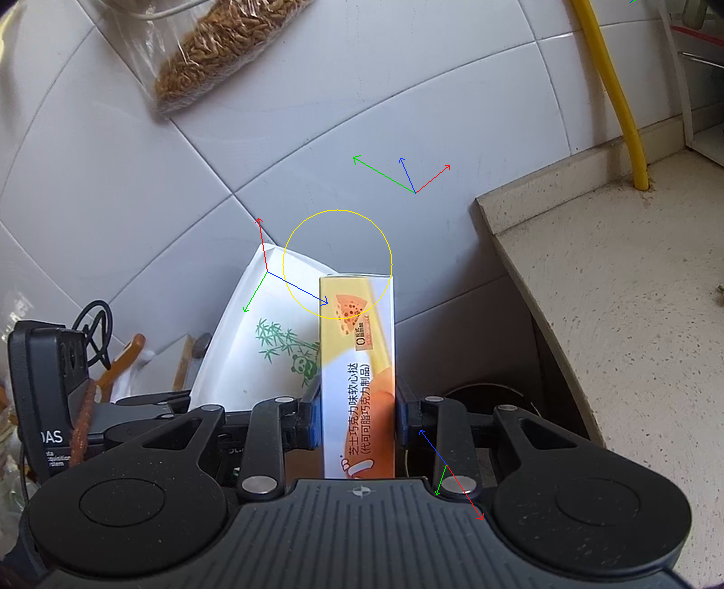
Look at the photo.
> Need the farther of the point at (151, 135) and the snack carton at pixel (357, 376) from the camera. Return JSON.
{"result": "point at (151, 135)"}
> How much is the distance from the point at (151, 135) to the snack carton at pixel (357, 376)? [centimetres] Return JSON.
{"result_cm": 29.6}
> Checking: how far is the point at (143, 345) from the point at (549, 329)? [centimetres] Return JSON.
{"result_cm": 51.3}
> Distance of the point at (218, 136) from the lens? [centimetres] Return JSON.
{"result_cm": 25.4}
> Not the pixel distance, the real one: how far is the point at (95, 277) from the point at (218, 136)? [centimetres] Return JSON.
{"result_cm": 26.4}
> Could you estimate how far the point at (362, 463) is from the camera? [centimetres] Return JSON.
{"result_cm": 11.1}
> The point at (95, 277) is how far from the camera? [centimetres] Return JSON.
{"result_cm": 34.1}
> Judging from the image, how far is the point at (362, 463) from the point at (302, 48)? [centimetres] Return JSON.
{"result_cm": 28.5}
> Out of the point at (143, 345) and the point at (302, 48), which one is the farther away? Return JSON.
{"result": "point at (143, 345)"}
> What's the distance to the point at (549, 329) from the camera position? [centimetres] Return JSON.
{"result_cm": 23.2}
